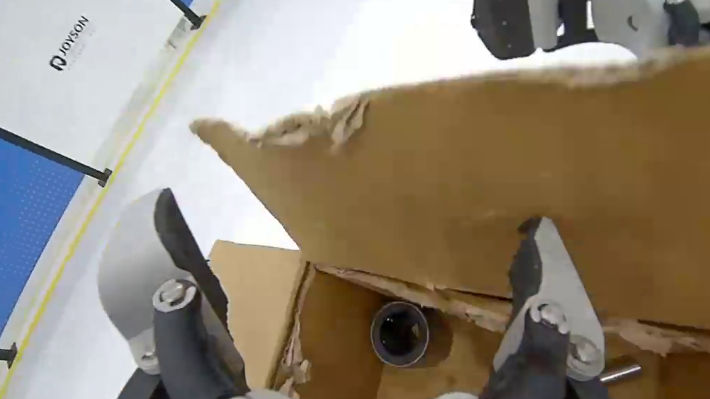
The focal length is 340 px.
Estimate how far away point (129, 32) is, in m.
2.359
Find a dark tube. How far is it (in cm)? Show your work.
Position in the image: (400, 331)
Opposite edges: (370, 326), (430, 341)
Size in the image = √((430 - 370)² + (341 - 326)²) = 62 px
Physical size ≈ 5.2 cm
Distance from the camera = focal length × physical size / size in the image = 340 × 5.2 / 62 = 28.5 cm
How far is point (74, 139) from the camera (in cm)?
226.7
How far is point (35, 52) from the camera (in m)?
1.989
